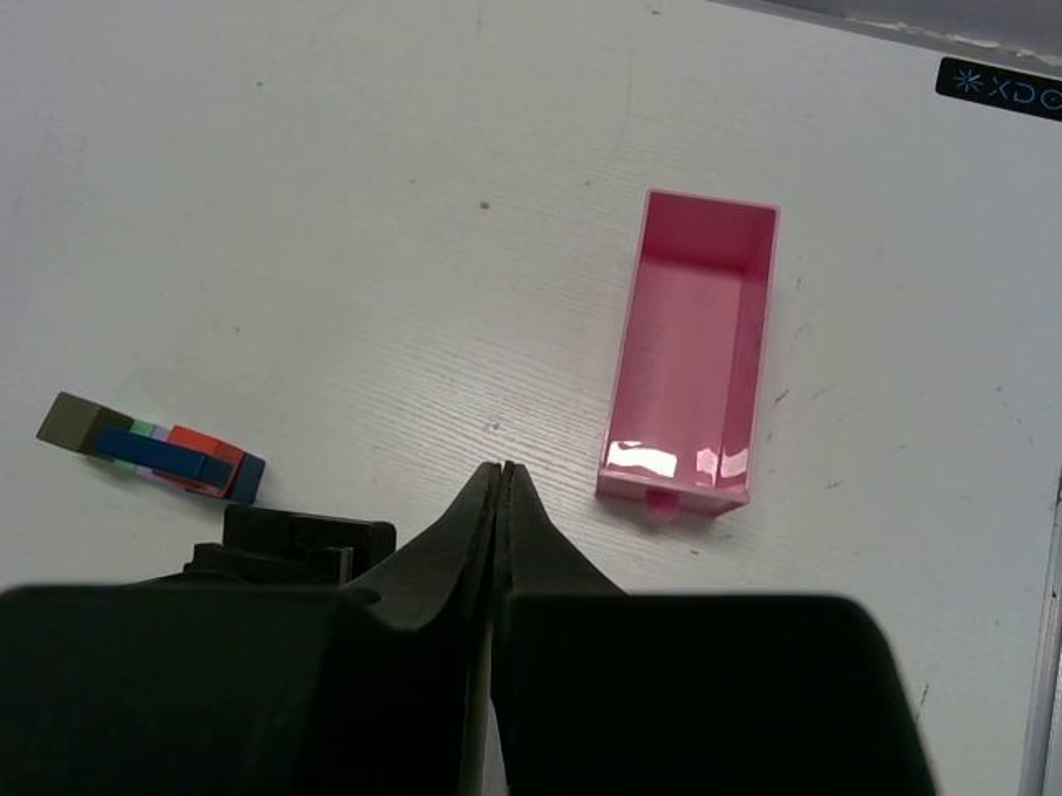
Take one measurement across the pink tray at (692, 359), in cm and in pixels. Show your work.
Real size: about 17.2 cm
Opposite edges: (670, 506), (714, 199)
Size in pixels = sqrt((714 - 670)^2 + (506 - 199)^2) = 310 px
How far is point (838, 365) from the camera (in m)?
0.403
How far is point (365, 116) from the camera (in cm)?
47.7
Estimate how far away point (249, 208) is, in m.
0.461
